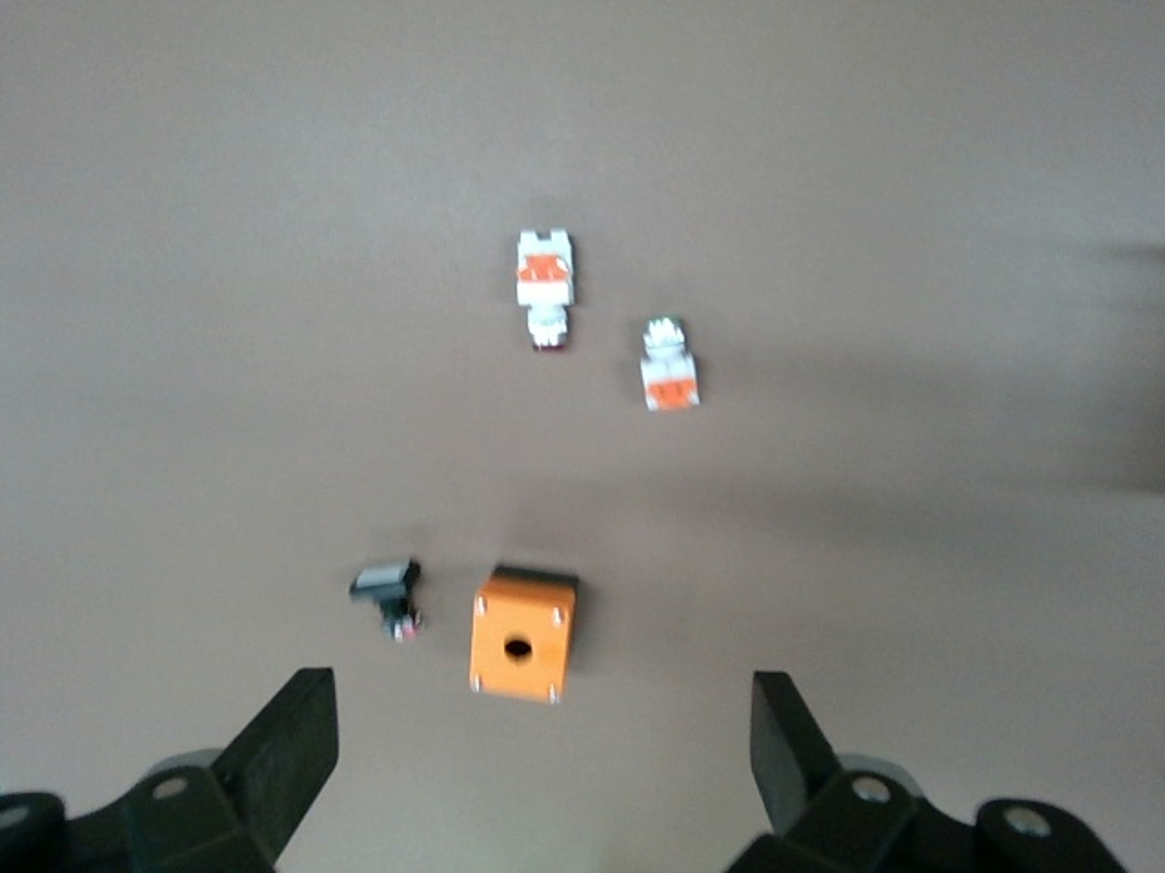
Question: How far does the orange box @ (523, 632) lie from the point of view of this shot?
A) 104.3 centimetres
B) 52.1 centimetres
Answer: B) 52.1 centimetres

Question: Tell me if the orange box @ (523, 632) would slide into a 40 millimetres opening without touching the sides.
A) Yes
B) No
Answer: B) No

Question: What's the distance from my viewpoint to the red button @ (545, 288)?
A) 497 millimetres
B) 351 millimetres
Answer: A) 497 millimetres

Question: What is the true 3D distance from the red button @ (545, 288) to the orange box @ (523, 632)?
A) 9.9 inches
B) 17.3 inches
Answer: A) 9.9 inches

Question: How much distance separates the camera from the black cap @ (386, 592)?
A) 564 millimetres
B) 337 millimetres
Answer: A) 564 millimetres

